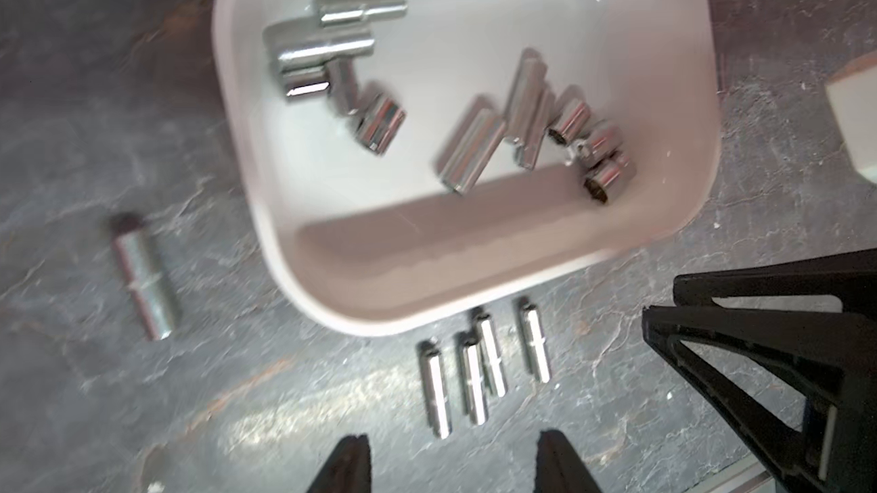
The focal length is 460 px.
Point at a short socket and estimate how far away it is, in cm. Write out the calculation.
Position in the image: (607, 180)
Endpoints: (590, 193), (632, 162)
Size in pixels = √((632 − 590)² + (193 − 162)²) = 52 px
True size ≈ 3.2 cm
Depth = focal length × true size / size in pixels = 460 × 3.2 / 52 = 28.3 cm
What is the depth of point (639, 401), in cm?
33.1
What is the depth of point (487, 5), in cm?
26.9
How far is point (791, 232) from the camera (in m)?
0.38
